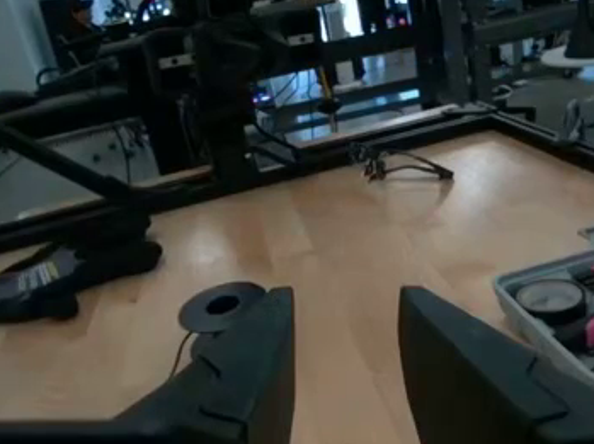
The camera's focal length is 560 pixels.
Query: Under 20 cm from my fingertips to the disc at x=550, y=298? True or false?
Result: false
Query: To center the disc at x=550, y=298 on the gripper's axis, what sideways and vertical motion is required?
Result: right 15.2 cm; down 12.1 cm
